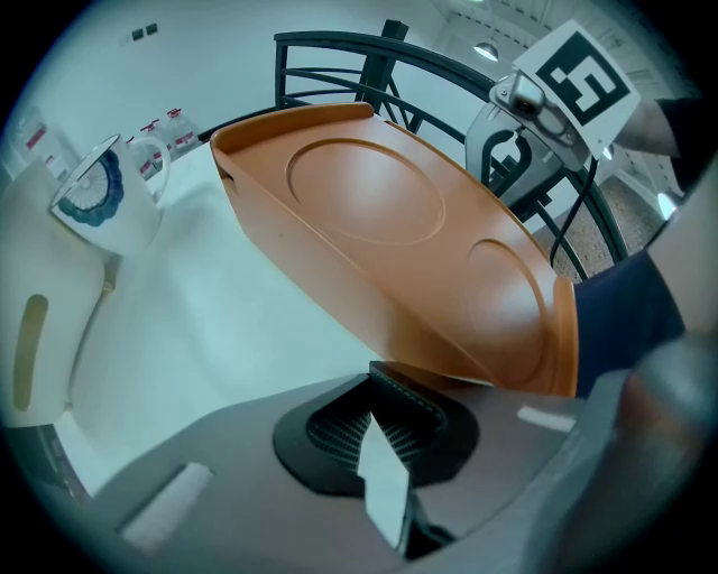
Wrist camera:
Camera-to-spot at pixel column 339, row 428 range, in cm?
6.8 centimetres
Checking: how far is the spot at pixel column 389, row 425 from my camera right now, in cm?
8.1 centimetres
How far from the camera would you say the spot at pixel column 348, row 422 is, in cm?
7.6 centimetres
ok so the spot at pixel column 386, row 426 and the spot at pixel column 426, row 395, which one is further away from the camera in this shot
the spot at pixel column 386, row 426
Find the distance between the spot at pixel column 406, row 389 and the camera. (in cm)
6.8 centimetres
